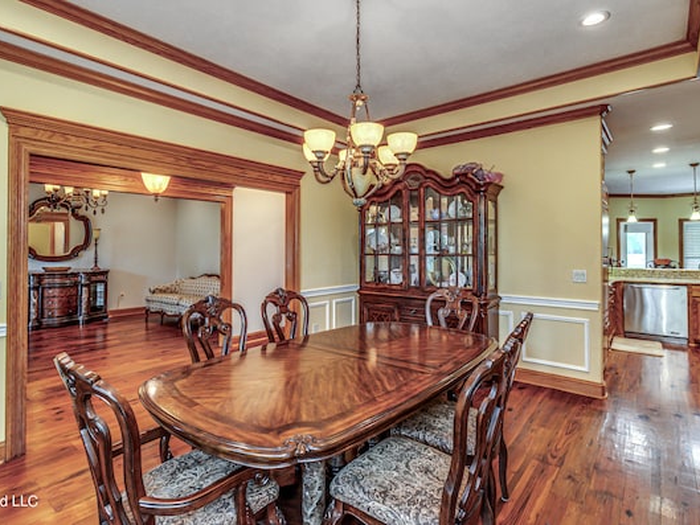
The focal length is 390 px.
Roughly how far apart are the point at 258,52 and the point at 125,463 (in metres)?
2.82

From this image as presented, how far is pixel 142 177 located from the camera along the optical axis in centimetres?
495

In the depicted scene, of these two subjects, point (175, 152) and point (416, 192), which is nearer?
point (175, 152)

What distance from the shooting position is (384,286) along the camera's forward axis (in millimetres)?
4383

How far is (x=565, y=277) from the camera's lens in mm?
3715

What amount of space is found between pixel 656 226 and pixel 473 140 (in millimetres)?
7623

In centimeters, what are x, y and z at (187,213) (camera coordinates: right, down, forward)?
(-358, -108, 858)

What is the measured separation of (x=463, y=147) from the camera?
433cm

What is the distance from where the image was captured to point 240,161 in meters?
3.75

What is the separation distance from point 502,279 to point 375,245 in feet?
4.73

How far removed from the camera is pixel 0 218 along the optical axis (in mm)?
2452

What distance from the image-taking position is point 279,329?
9.19ft

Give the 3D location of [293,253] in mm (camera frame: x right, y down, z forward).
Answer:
(-636, -104, 4358)

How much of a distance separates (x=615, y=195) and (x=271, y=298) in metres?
9.30

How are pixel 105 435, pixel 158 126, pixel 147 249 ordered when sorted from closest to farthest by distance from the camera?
pixel 105 435, pixel 158 126, pixel 147 249

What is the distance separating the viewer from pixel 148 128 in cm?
312

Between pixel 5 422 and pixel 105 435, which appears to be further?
pixel 5 422

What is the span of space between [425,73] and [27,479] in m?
3.98

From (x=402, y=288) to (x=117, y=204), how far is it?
6.74 meters

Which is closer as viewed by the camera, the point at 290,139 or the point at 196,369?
the point at 196,369

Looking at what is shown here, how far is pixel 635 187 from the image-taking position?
26.2 ft

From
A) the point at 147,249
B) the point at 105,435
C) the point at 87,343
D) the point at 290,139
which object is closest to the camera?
the point at 105,435

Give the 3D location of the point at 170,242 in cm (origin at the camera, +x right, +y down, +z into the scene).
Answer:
(-405, -45, 878)
